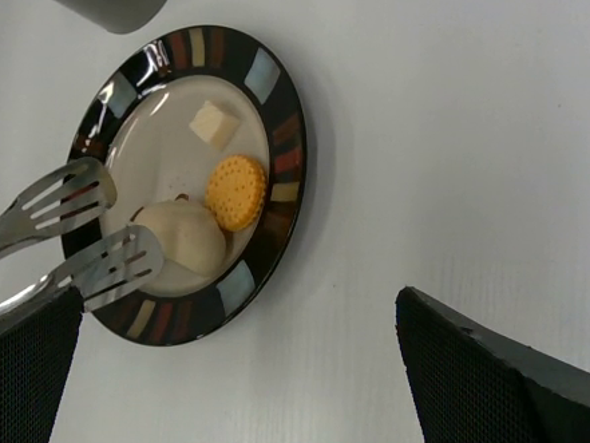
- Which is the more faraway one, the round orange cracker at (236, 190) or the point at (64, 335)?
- The round orange cracker at (236, 190)
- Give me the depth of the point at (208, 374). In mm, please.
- 341 mm
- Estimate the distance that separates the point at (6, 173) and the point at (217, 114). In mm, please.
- 288 mm
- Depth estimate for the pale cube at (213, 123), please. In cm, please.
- 34.5 cm
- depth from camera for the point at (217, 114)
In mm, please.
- 345 mm
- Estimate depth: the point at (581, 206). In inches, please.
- 10.0 in
